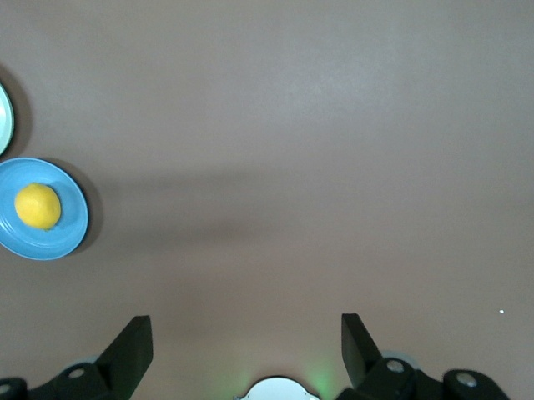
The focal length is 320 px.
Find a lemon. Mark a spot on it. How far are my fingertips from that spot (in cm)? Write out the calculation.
Where the fingertips would meet: pixel (247, 318), depth ≈ 16.4 cm
Lemon: pixel (37, 206), depth ≈ 55.9 cm
Forward = object depth - fingertip depth = 55.9 - 16.4 = 39.5 cm
Right of the fingertips ≈ -39.3 cm
Down from the fingertips ≈ -5.1 cm
Total distance = sqrt(forward^2 + right^2 + down^2) = sqrt(39.5^2 + (-39.3)^2 + (-5.1)^2) = 56.0 cm
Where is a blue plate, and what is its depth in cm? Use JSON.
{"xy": [71, 229], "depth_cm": 61.5}
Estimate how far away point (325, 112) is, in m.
0.567
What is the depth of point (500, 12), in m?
0.524
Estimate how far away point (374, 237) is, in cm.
61.8
